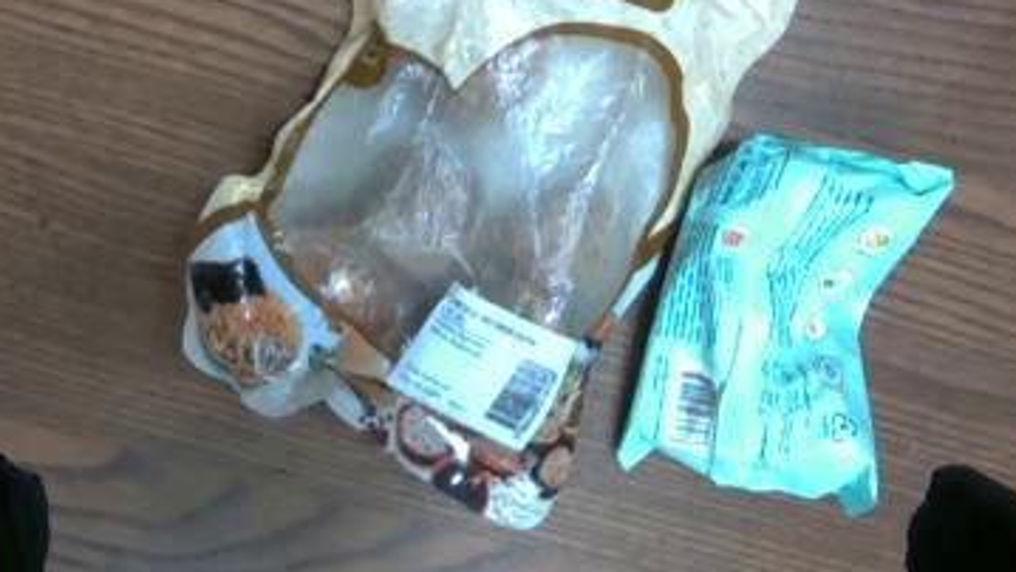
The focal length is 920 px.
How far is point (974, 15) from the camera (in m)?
0.327
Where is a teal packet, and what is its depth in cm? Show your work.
Position in the image: (785, 307)
Opposite edges: (744, 489), (829, 148)
Apparent size = sqrt((829 - 744)^2 + (489 - 148)^2) = 351 px
Actual size: about 11.2 cm
Depth = focal length * actual size / apparent size = 920 * 11.2 / 351 = 29.4 cm
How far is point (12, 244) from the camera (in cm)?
29.8
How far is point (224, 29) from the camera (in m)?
0.305
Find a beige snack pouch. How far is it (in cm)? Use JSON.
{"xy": [524, 126], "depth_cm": 27.9}
